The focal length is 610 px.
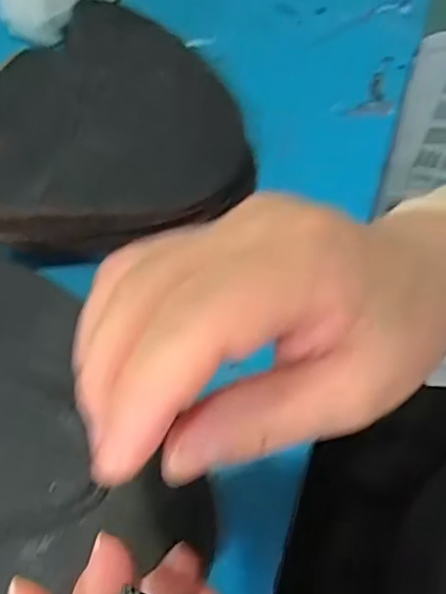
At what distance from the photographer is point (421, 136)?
1.38 meters

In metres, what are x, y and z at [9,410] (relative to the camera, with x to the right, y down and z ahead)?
(-0.088, 0.047, 0.241)

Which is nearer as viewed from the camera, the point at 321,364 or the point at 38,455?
the point at 321,364

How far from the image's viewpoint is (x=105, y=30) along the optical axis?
44.8 cm

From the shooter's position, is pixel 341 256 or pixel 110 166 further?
pixel 110 166

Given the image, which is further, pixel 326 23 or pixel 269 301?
pixel 326 23

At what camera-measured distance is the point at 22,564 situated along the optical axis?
8.12 inches

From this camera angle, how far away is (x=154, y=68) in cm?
42.6

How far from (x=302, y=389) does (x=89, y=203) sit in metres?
0.23

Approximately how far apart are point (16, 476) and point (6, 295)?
0.09 metres

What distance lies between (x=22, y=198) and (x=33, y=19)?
0.21 metres

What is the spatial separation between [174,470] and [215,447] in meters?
0.01

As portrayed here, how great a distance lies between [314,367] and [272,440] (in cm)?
2.3

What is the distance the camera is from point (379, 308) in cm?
16.5

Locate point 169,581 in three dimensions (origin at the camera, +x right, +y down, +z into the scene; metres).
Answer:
(-0.016, 0.088, 0.178)

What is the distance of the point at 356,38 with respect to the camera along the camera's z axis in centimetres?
54.5

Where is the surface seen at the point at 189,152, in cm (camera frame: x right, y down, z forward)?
(-2.3, -8.4, 39.4)

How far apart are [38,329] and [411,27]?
1.378ft

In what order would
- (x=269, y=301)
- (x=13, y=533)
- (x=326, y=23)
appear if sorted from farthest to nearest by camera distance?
(x=326, y=23), (x=13, y=533), (x=269, y=301)

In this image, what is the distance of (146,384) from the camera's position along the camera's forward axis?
0.465 ft

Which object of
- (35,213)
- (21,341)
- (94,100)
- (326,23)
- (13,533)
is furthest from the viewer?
(326,23)

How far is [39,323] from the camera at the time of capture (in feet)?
0.87

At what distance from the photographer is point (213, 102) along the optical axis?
427 mm
